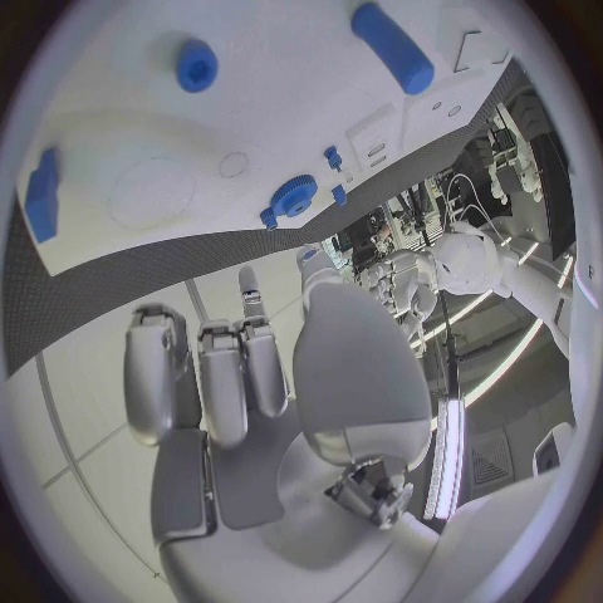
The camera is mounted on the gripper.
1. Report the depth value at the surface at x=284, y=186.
The camera is 17.4 cm from the surface at x=284, y=186.
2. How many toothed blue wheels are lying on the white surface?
There is one toothed blue wheel on the white surface.
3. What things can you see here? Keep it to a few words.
Robot hands, blue parts, a white tabletop, light strips, a tiled floor
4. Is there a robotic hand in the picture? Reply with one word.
Yes
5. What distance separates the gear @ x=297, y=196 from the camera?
18.7 cm from the camera.
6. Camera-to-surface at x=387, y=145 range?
Close to 16.6 cm.
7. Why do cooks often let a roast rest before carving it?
Resting helps the meat hold on to its juices when it is cut.
